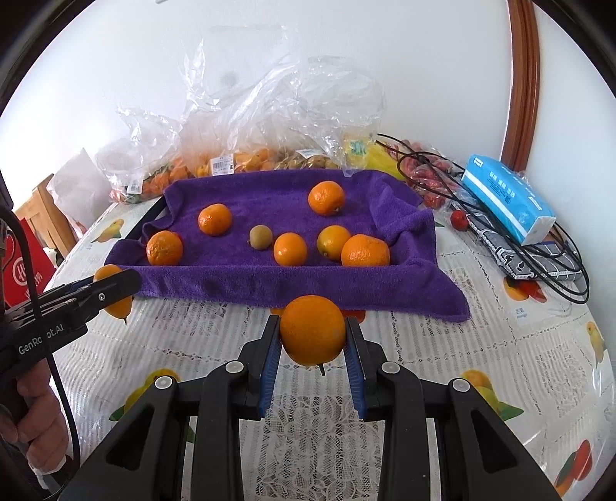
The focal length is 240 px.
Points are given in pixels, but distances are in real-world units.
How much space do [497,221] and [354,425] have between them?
1.040 ft

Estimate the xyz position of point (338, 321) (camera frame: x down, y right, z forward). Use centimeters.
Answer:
(2.7, 1.2, 10.3)

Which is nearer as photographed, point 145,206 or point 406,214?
point 406,214

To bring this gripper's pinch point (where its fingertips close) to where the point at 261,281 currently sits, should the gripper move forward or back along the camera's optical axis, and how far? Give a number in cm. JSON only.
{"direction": "forward", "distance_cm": 5.4}

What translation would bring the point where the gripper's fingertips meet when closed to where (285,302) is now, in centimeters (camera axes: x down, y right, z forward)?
(-0.3, -2.4, 6.5)

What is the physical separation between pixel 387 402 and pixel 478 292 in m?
0.20

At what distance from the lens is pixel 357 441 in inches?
4.62

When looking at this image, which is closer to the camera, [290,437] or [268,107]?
[290,437]

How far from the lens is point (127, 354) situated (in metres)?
0.16

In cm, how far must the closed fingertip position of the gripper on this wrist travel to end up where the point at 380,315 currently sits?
8.3

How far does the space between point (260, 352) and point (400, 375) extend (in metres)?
0.05

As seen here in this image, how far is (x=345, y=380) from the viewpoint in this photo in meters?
0.15

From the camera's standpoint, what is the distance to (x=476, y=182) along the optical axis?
0.952 feet

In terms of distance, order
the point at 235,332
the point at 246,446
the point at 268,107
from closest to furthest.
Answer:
1. the point at 246,446
2. the point at 235,332
3. the point at 268,107

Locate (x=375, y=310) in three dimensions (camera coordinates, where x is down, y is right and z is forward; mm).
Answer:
(41, 53, 192)

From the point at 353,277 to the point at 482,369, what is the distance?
0.449 ft

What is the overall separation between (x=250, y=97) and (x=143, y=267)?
0.882 ft

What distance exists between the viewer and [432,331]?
175 millimetres

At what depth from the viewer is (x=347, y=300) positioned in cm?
18.9

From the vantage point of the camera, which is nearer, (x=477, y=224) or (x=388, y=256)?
(x=388, y=256)

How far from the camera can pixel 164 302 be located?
0.20 m

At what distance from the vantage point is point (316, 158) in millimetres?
361

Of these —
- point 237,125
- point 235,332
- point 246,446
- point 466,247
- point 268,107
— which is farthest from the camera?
point 237,125

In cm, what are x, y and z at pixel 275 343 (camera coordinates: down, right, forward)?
(3.4, -1.6, 9.4)

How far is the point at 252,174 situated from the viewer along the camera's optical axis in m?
0.33

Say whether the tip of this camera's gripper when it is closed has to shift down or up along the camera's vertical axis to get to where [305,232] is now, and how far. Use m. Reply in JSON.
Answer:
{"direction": "up", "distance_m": 0.069}

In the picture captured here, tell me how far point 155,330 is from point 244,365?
16.1 centimetres
